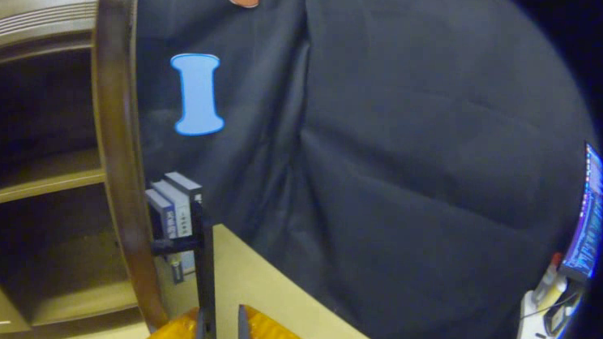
Measured from the camera, pixel (56, 118) is 14.1 inches away.
The direct distance between pixel (56, 118) and pixel (387, 173) works out to 38.4 inches.
Pixel (399, 135) is at a depth of 33.6 inches.
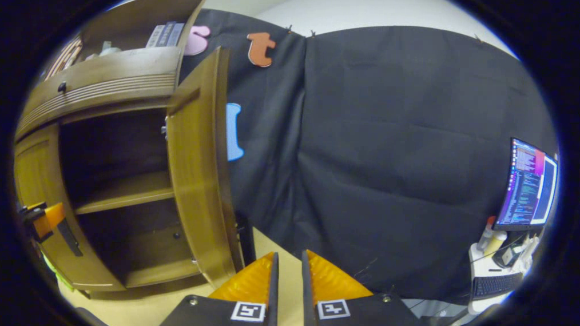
Measured from the camera, the black cloth wall seen at (389, 155) is 29.6 inches away.
The direct distance between the black cloth wall seen at (389, 155) and pixel (418, 249) works out to 20.3 inches.
Pixel (274, 68) is at a depth of 42.5 inches.
